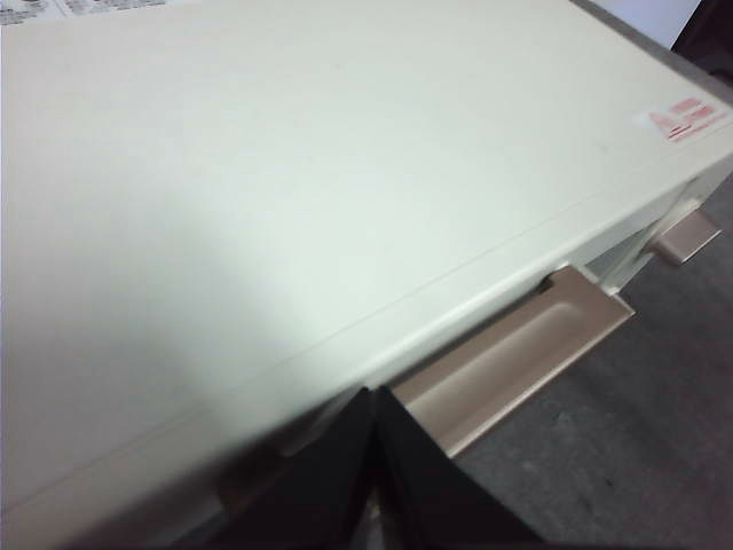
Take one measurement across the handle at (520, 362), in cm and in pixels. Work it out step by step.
True size ≈ 2.2 cm
Endpoints: (492, 326), (540, 387)
Apparent size = √((540 − 492)² + (387 − 326)²) = 78 px
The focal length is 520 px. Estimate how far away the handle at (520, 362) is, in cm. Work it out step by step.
Depth = focal length × true size ÷ apparent size = 520 × 2.2 ÷ 78 = 14.7 cm
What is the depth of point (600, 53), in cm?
25.6
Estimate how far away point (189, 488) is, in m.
0.109
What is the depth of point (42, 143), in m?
0.156
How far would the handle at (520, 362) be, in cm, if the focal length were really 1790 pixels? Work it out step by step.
Depth = focal length × true size ÷ apparent size = 1790 × 2.2 ÷ 78 = 50.5 cm
